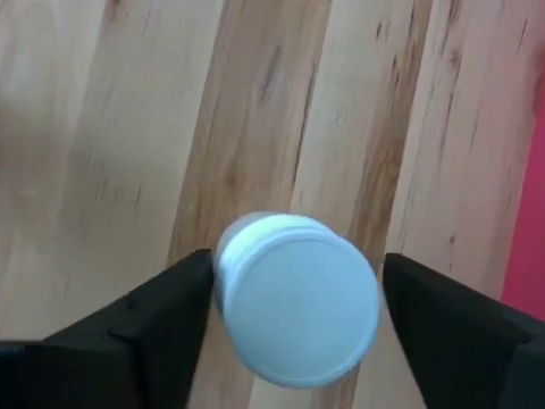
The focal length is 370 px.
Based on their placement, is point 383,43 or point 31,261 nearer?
point 31,261

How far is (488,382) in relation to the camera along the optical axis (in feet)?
0.210

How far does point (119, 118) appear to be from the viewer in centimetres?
14.2

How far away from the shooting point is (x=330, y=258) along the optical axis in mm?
81

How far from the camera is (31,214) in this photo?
137 millimetres

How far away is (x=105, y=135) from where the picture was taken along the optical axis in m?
0.141

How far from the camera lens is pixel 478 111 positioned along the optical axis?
0.164 metres

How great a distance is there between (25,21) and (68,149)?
5.1 centimetres

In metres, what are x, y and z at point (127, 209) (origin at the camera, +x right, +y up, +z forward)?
(-0.056, -0.002, 0.142)

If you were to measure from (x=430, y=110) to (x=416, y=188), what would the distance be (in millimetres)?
35

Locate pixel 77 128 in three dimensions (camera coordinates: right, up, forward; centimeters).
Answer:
(-7.5, 2.9, 14.0)

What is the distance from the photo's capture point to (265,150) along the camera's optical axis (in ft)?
0.493

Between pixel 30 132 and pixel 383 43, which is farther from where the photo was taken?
pixel 383 43

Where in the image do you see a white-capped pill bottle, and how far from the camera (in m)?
(295,298), 0.080 m

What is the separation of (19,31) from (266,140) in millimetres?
101

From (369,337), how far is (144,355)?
4.9cm

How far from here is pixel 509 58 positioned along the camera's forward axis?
0.167 metres
